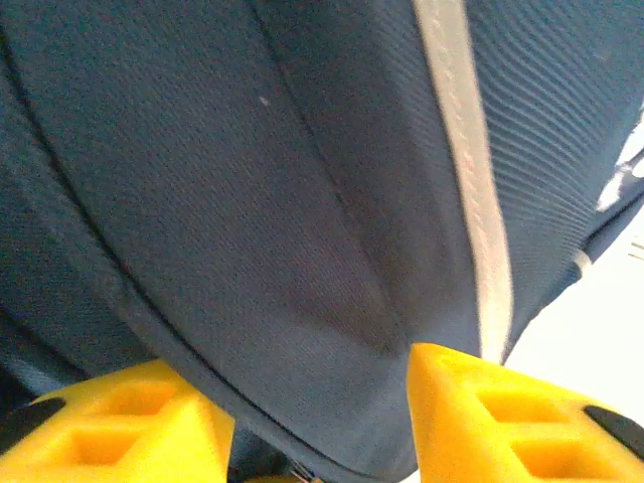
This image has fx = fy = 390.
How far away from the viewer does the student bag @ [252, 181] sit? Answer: 0.069 m
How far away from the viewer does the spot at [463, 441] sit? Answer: 0.063 m
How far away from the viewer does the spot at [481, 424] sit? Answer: 0.060 m
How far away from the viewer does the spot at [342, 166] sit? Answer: 0.078 m
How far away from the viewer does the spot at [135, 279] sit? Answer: 0.067 m
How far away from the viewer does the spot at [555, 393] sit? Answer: 0.068 m
